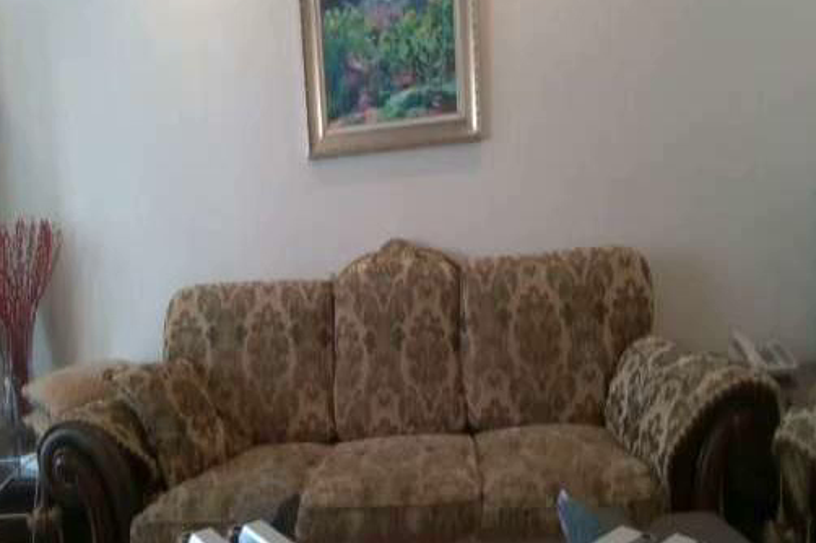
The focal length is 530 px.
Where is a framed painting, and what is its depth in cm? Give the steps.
Position in the image: (387, 15)
Endpoints: (305, 54), (477, 43)
Apparent span = sqrt((477 - 305)^2 + (54 - 43)^2) = 172 px
Physical span ≈ 77.5 cm
Depth = focal length * physical span / apparent span = 530 * 77.5 / 172 = 238.8 cm
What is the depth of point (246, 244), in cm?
250.6
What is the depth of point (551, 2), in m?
2.314
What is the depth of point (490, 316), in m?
2.113
